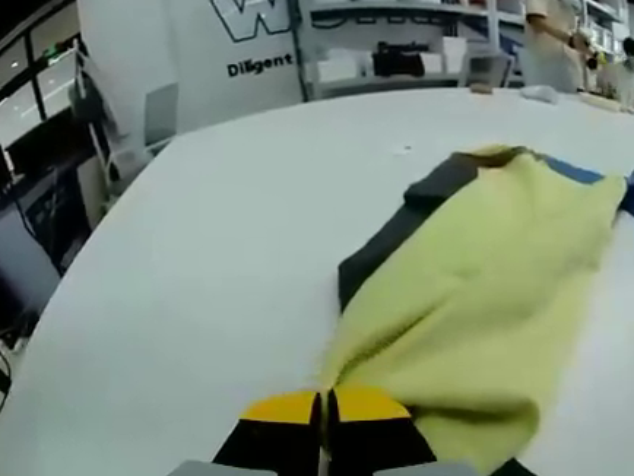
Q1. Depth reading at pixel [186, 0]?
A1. 175.1 cm

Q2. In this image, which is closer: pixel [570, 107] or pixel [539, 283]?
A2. pixel [539, 283]

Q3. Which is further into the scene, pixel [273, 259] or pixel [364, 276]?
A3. pixel [273, 259]

